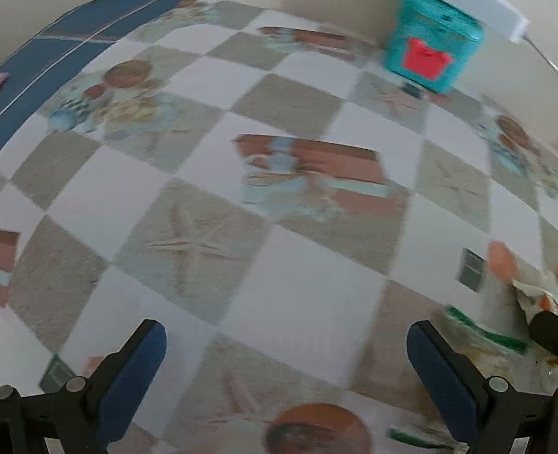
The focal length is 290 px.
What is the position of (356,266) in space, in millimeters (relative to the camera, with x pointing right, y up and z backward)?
(40, -20, -145)

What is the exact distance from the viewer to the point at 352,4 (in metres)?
0.249

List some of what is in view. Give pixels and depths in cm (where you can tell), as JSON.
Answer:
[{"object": "checkered tablecloth", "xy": [239, 208], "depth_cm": 15.4}, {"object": "packet", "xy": [537, 298]}]

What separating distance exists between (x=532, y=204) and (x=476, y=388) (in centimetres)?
22.0

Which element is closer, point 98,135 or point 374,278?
point 374,278

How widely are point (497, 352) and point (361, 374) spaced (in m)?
0.087

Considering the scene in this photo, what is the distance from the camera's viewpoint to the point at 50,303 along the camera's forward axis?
0.118 meters

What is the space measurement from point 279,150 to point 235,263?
0.077 metres

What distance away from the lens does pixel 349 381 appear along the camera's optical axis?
11.8 centimetres

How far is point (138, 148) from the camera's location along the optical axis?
167 millimetres

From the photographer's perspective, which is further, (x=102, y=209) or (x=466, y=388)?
(x=102, y=209)

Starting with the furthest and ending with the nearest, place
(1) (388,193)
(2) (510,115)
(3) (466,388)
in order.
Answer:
1. (2) (510,115)
2. (1) (388,193)
3. (3) (466,388)

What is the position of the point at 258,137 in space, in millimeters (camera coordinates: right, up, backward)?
(-13, 57, -178)

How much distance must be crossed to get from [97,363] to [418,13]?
324 mm

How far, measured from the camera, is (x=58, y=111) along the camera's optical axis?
18.2 centimetres

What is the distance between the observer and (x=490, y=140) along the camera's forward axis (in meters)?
0.213

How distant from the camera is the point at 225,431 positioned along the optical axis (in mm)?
103

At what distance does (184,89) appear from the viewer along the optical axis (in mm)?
197
